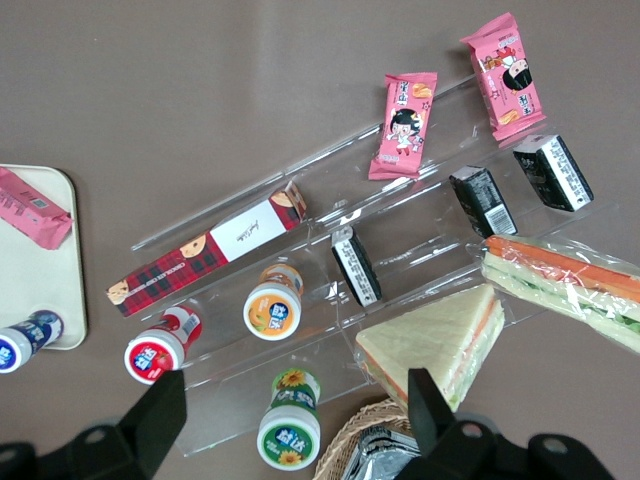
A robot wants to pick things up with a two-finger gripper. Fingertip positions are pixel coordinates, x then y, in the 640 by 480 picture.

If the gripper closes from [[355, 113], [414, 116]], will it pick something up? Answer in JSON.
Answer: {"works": false, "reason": "finger_hits_object"}

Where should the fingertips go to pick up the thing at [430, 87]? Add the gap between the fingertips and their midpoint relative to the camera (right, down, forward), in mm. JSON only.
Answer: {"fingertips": [[371, 124], [429, 132]], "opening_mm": 68, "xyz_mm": [90, -132, 453]}

